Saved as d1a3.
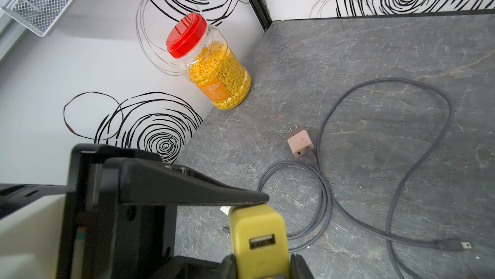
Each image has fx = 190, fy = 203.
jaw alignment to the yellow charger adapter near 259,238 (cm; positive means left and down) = +0.2, -1.8
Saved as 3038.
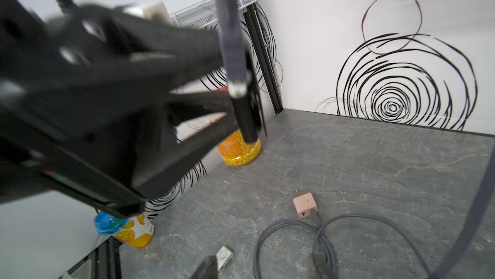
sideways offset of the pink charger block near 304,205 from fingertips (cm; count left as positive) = -8.0
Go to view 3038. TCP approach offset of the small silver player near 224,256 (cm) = 18.7
